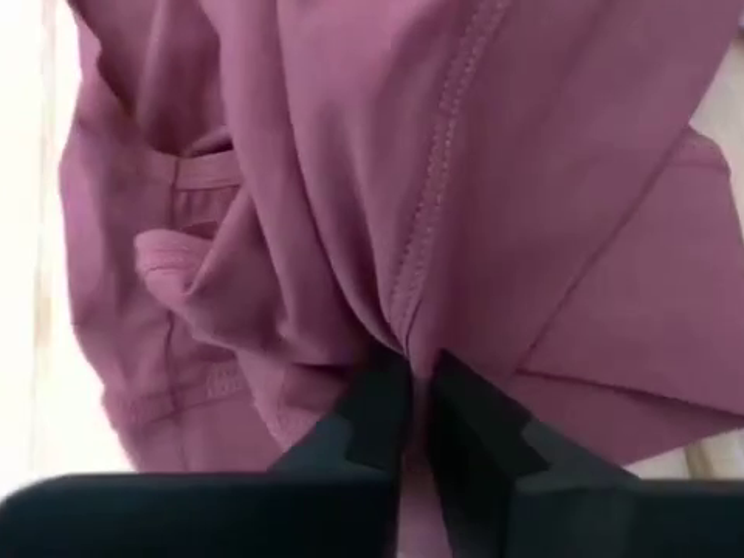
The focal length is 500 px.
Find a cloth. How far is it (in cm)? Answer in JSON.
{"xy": [413, 175], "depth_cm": 9.8}
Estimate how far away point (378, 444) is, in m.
0.064
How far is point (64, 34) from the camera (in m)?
0.156
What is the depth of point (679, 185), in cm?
10.6
